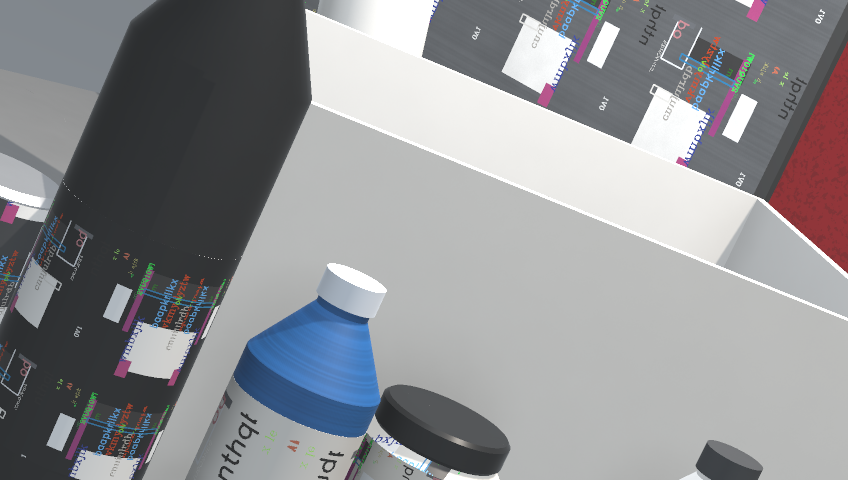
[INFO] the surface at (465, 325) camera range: 124.3 centimeters
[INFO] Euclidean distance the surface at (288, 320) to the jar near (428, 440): 8.6 centimeters
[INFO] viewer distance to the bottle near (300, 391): 114.1 centimeters
